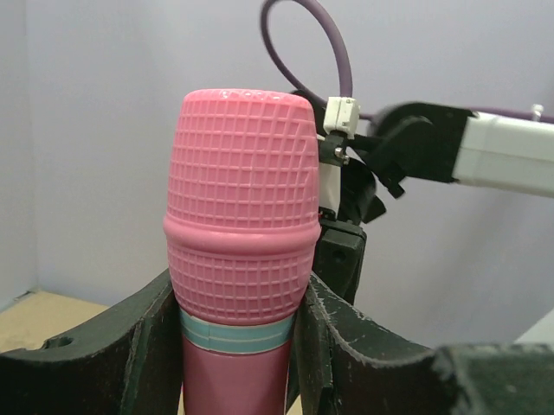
- How far is the point at 507,213 from where the picture was taken?
1) 44 in 2) 24 in
- 2) 24 in
- How far is the point at 303,327 from where the picture was taken?
1) 4 in 2) 2 in
- 1) 4 in
- How far is the point at 357,345 from where the picture was taken?
1) 1 in 2) 3 in
- 2) 3 in
- How far is the point at 45,131 from where the picture was taken?
1) 28 in 2) 42 in 3) 61 in
- 1) 28 in
- How far is the point at 325,295 from where the picture was taken?
1) 9 in 2) 4 in
- 2) 4 in
- How far is the point at 491,92 from where the picture was taken?
1) 12 in 2) 7 in 3) 22 in 4) 4 in
- 3) 22 in
